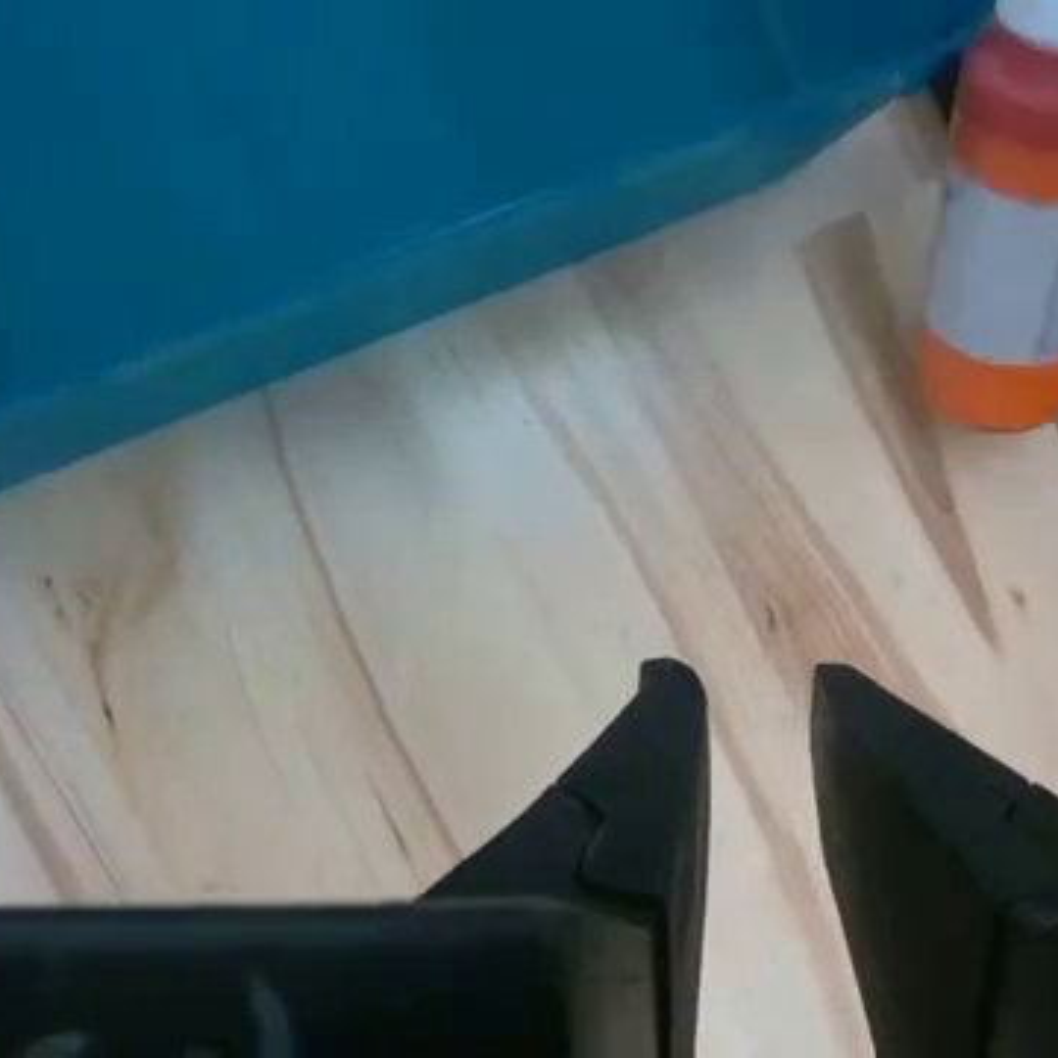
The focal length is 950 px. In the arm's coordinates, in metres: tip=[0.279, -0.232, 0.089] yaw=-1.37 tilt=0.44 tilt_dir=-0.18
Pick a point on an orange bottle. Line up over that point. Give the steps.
Orange bottle: at (1047, 213)
Spot straight below the gripper: (634, 638)
Offset right in the picture ≈ 0.069 m
Offset up in the picture ≈ 0.082 m
Picture right, in the arm's axes = (cos(yaw), sin(yaw)) = (cos(-1.37), sin(-1.37)) = (0.199, -0.980)
Picture up, in the arm's axes = (-sin(yaw), cos(yaw)) = (0.980, 0.199)
Move = offset right * picture right + offset up * picture up = 0.069 * (0.199, -0.980) + 0.082 * (0.980, 0.199) = (0.094, -0.051) m
Goal = tip + move = (0.279, -0.232) + (0.094, -0.051) = (0.373, -0.283) m
Length of the move = sqrt(0.094^2 + (-0.051)^2) = 0.107 m
Lined up already (within 0.02 m)? 0.107 >= 0.02, so no
